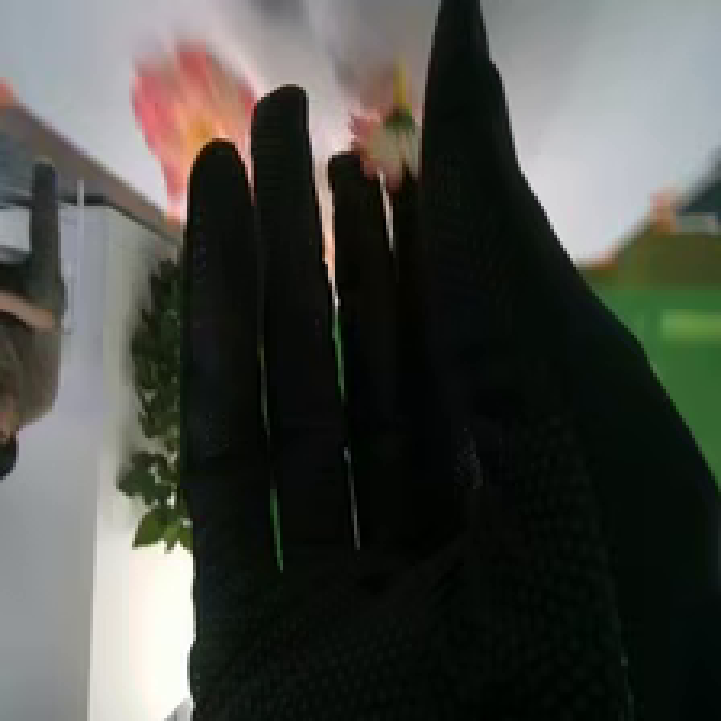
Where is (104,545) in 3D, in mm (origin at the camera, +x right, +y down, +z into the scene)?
(-1751, 712, 2433)

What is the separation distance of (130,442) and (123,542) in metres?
0.40

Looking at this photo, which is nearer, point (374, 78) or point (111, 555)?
point (374, 78)

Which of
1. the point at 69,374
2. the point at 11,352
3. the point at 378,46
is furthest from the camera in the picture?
the point at 69,374

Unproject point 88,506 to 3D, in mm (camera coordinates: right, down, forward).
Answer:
(-1788, 544, 2339)

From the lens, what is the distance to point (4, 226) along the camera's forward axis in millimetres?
2009

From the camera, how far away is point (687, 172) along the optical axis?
0.18 m

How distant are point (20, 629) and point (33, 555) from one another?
0.895 feet

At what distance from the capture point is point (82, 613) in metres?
2.32

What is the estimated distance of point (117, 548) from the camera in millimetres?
2504

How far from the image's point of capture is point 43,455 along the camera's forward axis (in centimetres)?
233.4

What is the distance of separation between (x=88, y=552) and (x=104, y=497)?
20.6 centimetres

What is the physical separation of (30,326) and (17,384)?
0.549ft

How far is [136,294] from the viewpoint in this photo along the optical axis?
2.56 m

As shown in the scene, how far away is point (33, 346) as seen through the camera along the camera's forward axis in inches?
70.18

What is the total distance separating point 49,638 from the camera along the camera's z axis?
2.32 metres

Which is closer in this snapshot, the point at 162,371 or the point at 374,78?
the point at 374,78
